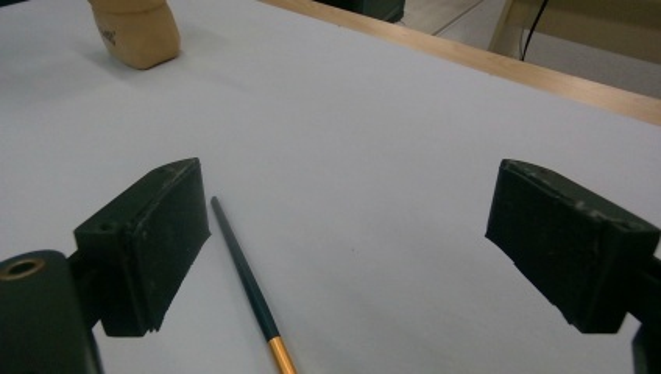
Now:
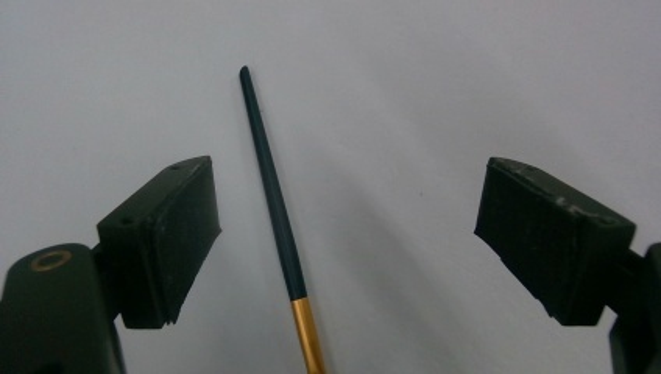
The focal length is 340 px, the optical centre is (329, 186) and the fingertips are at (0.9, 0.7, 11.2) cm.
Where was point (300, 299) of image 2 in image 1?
[278, 337]
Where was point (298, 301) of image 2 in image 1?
[276, 338]
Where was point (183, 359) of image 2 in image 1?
out of view
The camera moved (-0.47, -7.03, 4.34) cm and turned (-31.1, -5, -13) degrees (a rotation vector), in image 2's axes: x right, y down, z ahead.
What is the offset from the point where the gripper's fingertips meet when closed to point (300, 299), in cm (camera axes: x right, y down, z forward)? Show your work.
In image 1: (278, 337)
Lens distortion: small
With the camera's turn undone = (278, 337) rotated by (31.1, 5, 13) degrees = (301, 134)
Disparity in y = 134 − 299 = -165 px
Pixels from centre = 134 − 186 = -52 px
Depth = (focal length × move down − pixels from centre × move ahead) / disparity = (340 × (-7.03) − (-52) × 4.34) / (-165) = (-2390.2 − (-225.68)) / (-165) = -2164.52 / (-165) = 13.1 cm
Right of the camera = (x − centre x) × depth / focal length = (300 − 329) × 13.1 / 340 = -1.1 cm
Down from the camera = (y − centre y) × depth / focal length = (299 − 186) × 13.1 / 340 = 4.4 cm
Offset = (right, down, depth) − fingertips = (-1.1, 4.4, 13.1) − (0.9, 0.7, 11.2) = (-2.0, 3.7, 1.9) cm
Between the fingers? no
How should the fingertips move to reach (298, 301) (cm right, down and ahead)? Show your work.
In image 1: (276, 338)
Lens distortion: small
With the camera's turn undone = (276, 338) rotated by (31.1, 5, 13) degrees = (299, 134)
Disparity in y = 134 − 301 = -167 px
Pixels from centre = 134 − 186 = -52 px
Depth = (focal length × move down − pixels from centre × move ahead) / disparity = (340 × (-7.03) − (-52) × 4.34) / (-167) = (-2390.2 − (-225.68)) / (-167) = -2164.52 / (-167) = 13.0 cm
Right of the camera = (x − centre x) × depth / focal length = (298 − 329) × 13.0 / 340 = -1.2 cm
Down from the camera = (y − centre y) × depth / focal length = (301 − 186) × 13.0 / 340 = 4.4 cm
Offset = (right, down, depth) − fingertips = (-1.2, 4.4, 13.0) − (0.9, 0.7, 11.2) = (-2.1, 3.7, 1.8) cm
Between the fingers? no
